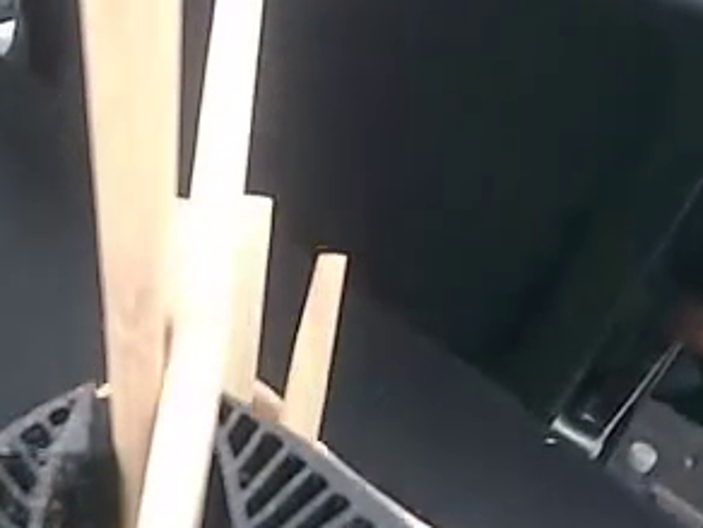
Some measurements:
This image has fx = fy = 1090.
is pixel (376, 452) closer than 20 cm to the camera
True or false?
false
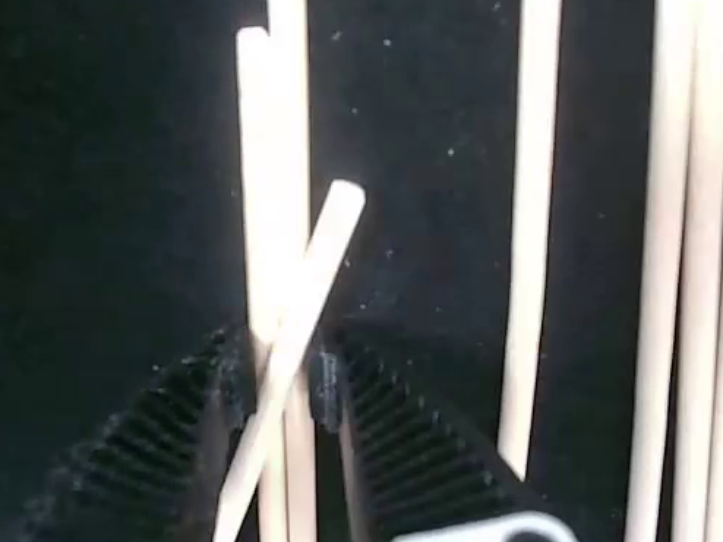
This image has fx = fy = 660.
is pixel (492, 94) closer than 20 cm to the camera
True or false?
true
